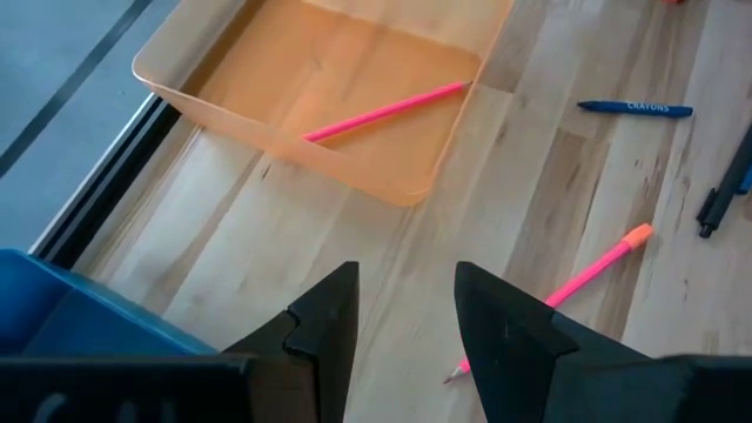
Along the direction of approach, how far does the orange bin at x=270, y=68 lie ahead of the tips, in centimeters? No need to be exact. 30 centimeters
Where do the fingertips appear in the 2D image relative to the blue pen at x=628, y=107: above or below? below
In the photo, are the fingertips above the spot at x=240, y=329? yes
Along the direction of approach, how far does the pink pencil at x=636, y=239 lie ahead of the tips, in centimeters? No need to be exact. 16 centimeters
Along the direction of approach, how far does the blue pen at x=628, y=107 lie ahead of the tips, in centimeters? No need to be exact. 24 centimeters
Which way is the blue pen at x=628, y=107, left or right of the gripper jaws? right
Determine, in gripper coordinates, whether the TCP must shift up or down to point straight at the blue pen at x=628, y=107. up
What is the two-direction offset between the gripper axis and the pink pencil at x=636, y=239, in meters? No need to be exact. 0.18 meters right; 0.06 meters down
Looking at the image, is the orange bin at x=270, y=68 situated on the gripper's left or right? left
